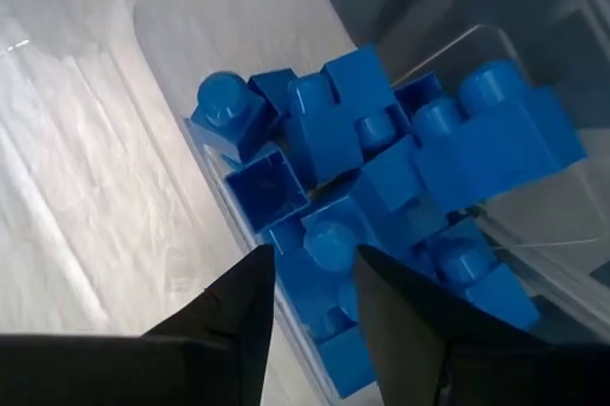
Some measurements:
which is bigger, the blue block seen at (266, 188) or the blue studded plastic brick seen at (485, 154), in real life? Answer: The blue studded plastic brick.
To reach the blue block seen at (266, 188), which way would the blue studded plastic brick seen at (485, 154) need to slide across the image, right or left? Answer: Left.
